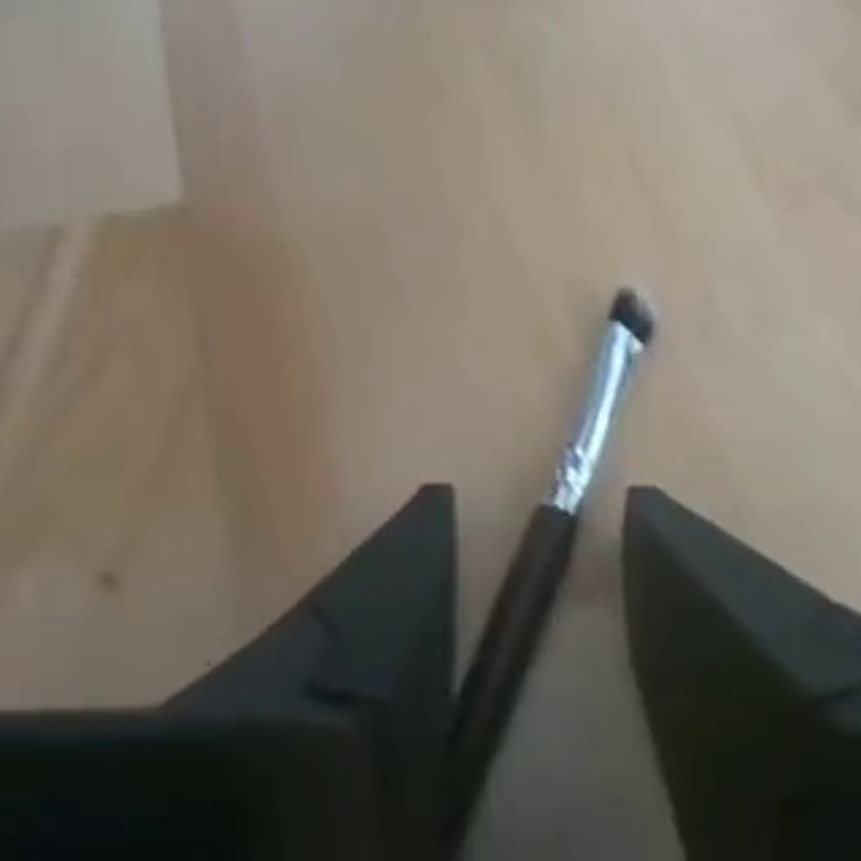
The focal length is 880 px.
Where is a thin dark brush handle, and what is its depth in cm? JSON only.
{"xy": [514, 627], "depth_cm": 9.5}
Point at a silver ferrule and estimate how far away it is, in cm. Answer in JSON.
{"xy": [581, 460], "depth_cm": 10.8}
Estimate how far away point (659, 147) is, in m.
0.134
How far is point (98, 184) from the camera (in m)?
0.126
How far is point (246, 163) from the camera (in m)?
0.129
